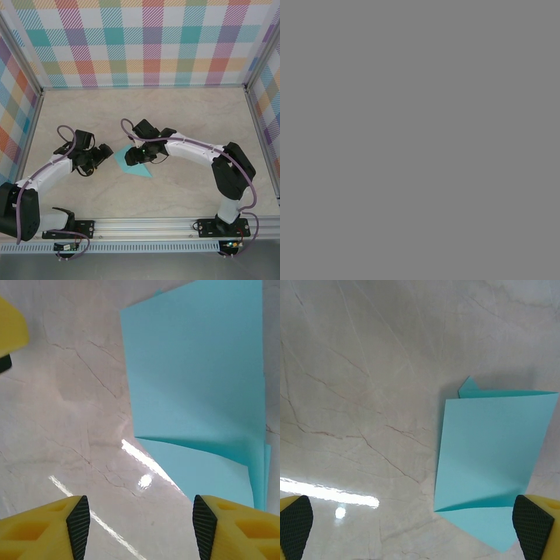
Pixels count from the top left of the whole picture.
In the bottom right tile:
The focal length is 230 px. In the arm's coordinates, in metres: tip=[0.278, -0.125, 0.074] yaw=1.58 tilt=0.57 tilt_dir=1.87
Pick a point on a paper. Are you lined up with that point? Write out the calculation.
Paper: at (492, 449)
Spot straight below the gripper: (361, 454)
Gap right in the image: about 0.102 m
Gap up in the image: about -0.016 m (measured parallel to the ground, though from here the point appears above the landing spot)
Image right, in the arm's axes = (cos(yaw), sin(yaw)) = (cos(1.58), sin(1.58)) = (-0.009, 1.000)
Image up, in the arm's axes = (-sin(yaw), cos(yaw)) = (-1.000, -0.009)
Move = gap right * image right + gap up * image up = 0.102 * (-0.009, 1.000) + (-0.016) * (-1.000, -0.009) = (0.015, 0.102) m
New position = tip + move = (0.278, -0.125) + (0.015, 0.102) = (0.293, -0.023) m
Distance to move = sqrt(0.015^2 + 0.102^2) = 0.103 m
Lined up (within 0.02 m)? 0.103 >= 0.02, so no
